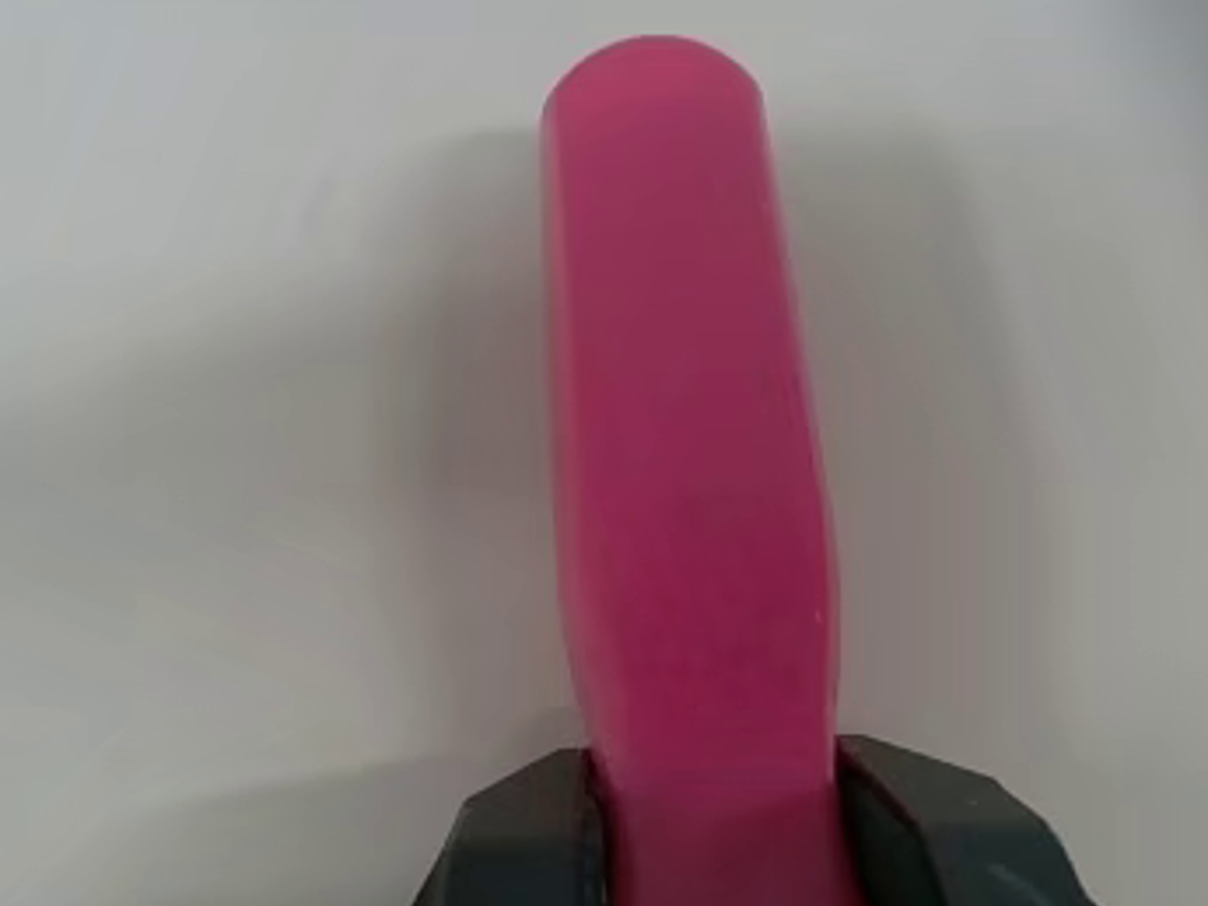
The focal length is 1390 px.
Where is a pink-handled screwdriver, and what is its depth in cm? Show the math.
Location: (691, 578)
Opposite edges: (598, 777), (831, 754)
Span in pixels = √((831 - 598)² + (777 - 754)²) = 234 px
Physical span ≈ 1.5 cm
Distance from the camera = focal length × physical span / span in pixels = 1390 × 1.5 / 234 = 8.9 cm
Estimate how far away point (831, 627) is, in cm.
9.2
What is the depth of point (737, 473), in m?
0.096
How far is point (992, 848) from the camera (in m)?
0.075
